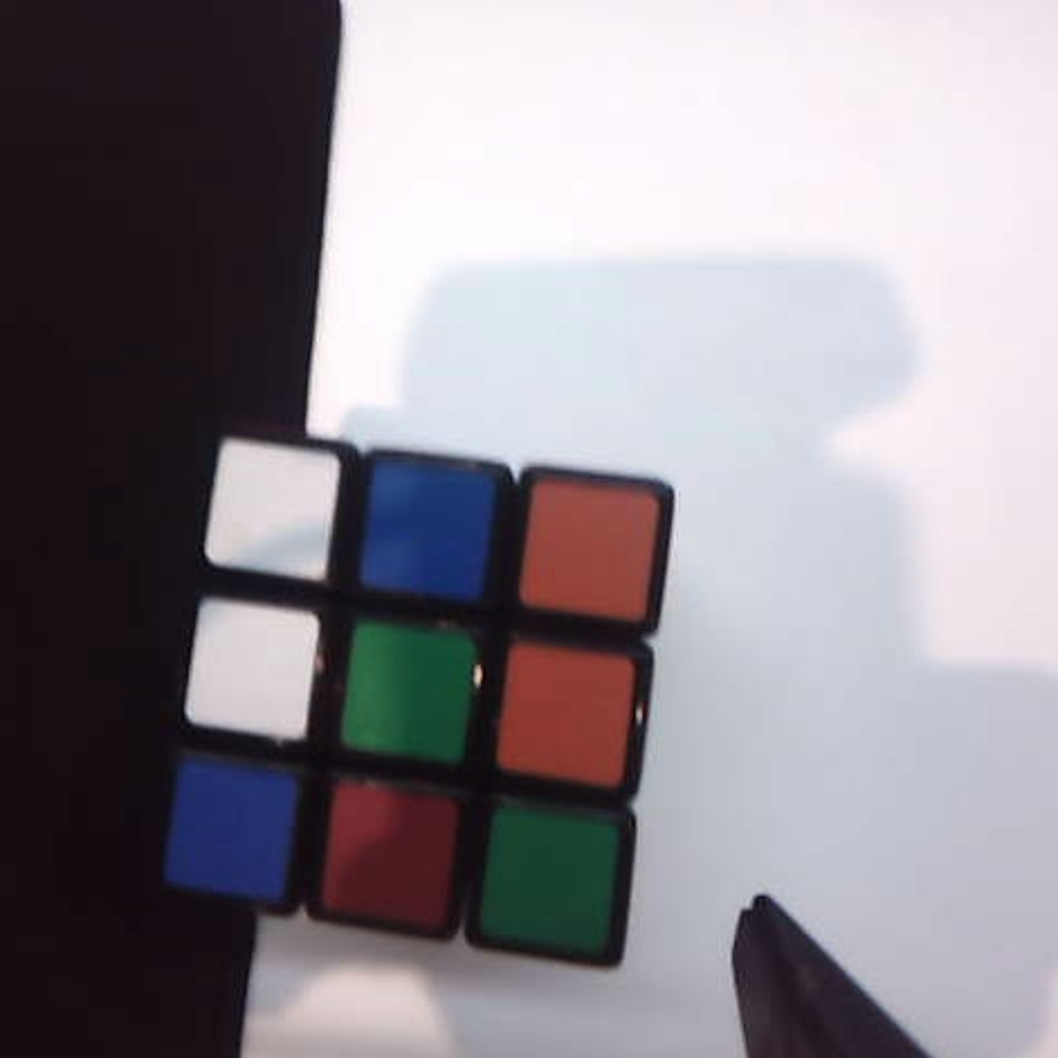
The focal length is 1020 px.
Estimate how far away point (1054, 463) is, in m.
0.170
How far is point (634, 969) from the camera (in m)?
0.175
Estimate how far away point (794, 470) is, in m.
0.174
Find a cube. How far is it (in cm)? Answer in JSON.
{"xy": [553, 888], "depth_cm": 11.9}
